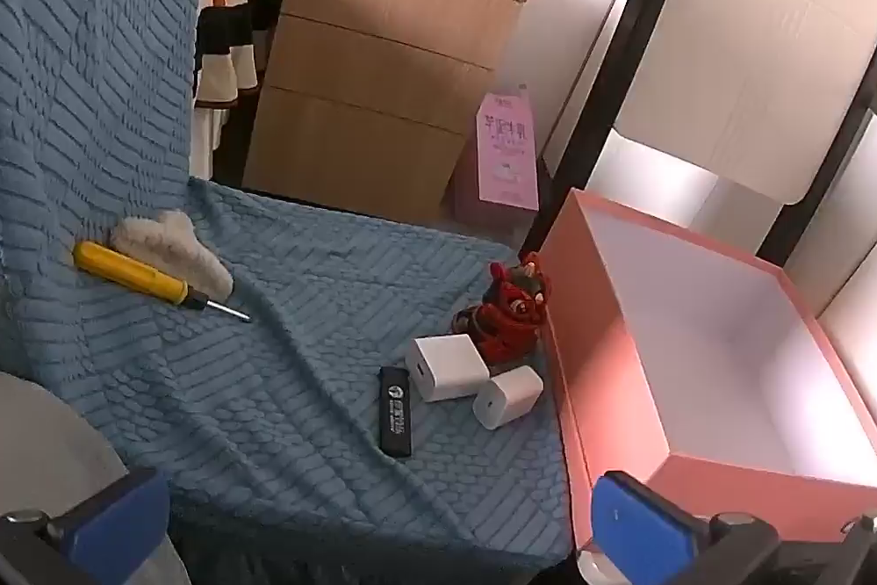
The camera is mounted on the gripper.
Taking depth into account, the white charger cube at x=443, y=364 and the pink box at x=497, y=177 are forty inches apart.
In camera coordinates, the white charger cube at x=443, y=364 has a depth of twenty-one inches.
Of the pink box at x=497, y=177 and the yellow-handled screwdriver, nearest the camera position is the yellow-handled screwdriver.
